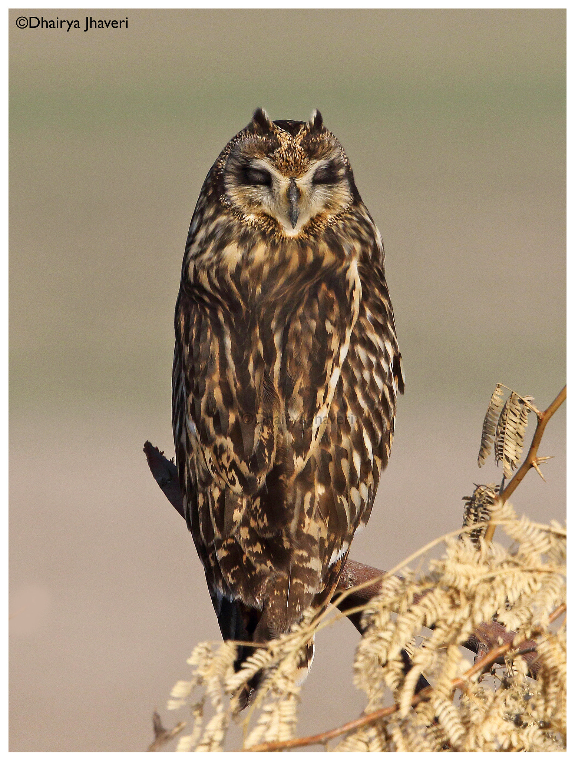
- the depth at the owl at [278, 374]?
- 66.1 centimeters.
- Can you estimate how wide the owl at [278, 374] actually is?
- 13.9 centimeters.
